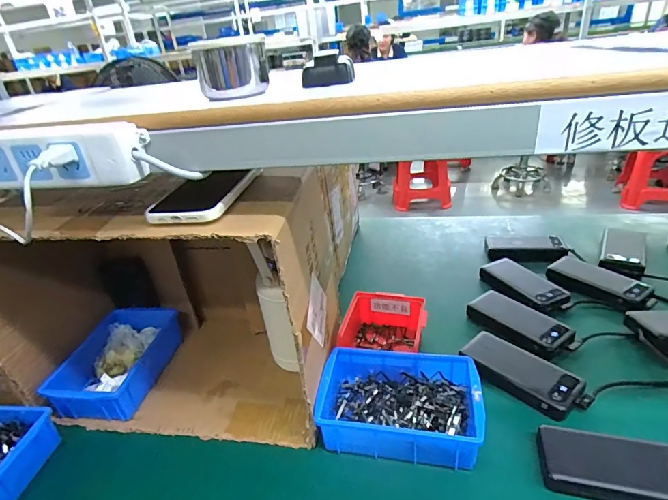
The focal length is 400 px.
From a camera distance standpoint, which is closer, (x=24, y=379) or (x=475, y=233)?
(x=24, y=379)

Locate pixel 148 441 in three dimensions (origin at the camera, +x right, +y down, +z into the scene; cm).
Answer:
(-26.4, 27.3, 56.3)

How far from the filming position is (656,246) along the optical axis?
873 mm

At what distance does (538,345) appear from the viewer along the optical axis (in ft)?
2.090

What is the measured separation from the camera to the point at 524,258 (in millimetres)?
874

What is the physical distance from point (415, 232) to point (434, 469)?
658 mm

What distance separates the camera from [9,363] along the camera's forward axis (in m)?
0.568

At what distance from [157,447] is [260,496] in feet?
0.564

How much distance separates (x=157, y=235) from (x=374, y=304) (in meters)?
0.422

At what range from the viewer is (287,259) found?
0.403 meters

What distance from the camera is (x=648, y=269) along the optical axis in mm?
819

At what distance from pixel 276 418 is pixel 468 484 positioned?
262mm

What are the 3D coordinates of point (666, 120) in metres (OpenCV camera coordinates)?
(0.234, -0.091, 0.292)

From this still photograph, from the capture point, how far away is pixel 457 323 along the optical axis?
0.734m

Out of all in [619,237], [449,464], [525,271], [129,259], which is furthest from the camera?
[619,237]

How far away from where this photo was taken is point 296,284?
0.441m

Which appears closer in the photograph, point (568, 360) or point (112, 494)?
point (112, 494)

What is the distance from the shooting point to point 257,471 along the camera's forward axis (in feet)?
1.695

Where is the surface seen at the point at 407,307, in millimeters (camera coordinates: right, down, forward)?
(126, 99, 697)

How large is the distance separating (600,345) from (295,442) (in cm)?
48.8

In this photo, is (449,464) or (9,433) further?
(9,433)

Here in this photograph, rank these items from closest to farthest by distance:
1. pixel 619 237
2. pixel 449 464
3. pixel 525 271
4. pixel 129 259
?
1. pixel 449 464
2. pixel 129 259
3. pixel 525 271
4. pixel 619 237

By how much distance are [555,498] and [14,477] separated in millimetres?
654
